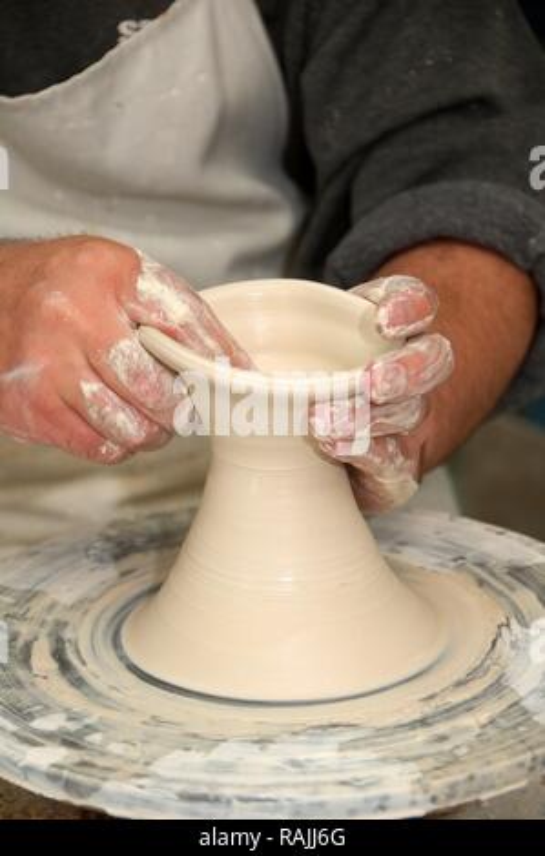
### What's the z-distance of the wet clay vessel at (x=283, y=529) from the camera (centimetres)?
~113.8 cm

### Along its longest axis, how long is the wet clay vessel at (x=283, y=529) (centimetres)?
~23.0 cm

